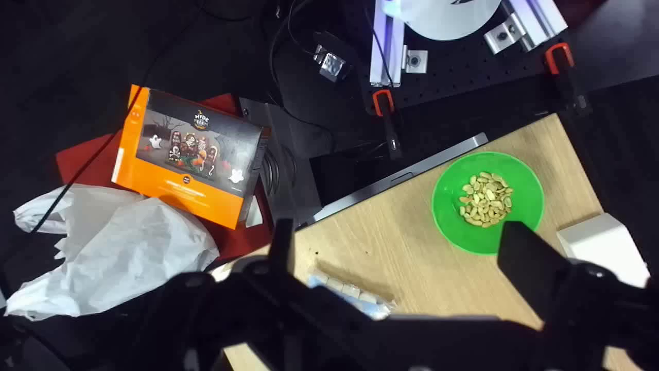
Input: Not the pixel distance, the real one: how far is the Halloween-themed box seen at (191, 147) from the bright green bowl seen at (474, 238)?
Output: ~648 mm
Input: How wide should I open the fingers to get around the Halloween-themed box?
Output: ~250 mm
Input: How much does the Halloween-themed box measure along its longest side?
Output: ~353 mm
